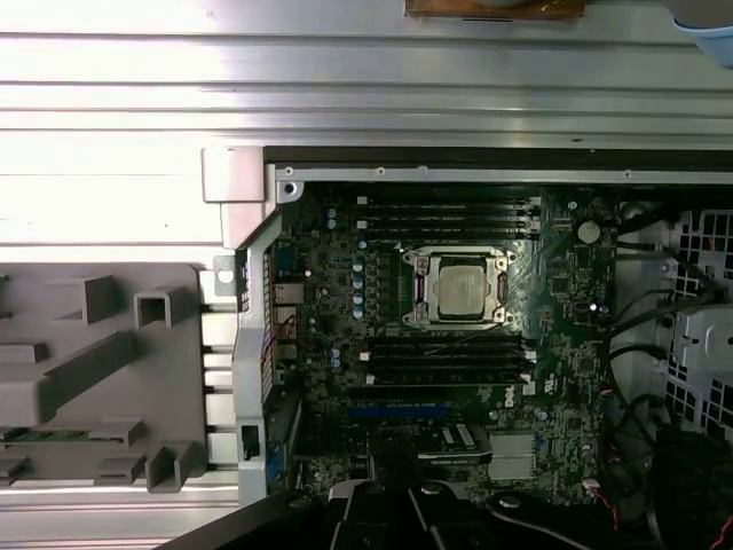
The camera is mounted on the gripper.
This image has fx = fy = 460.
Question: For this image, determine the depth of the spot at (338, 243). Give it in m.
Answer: ~0.399 metres

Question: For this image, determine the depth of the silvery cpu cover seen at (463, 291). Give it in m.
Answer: ~0.400 metres

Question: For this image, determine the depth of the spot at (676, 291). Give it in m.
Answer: ~0.417 metres

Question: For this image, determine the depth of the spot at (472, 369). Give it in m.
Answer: ~0.414 metres

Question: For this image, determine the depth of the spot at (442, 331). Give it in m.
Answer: ~0.412 metres

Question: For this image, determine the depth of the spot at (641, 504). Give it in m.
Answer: ~0.431 metres

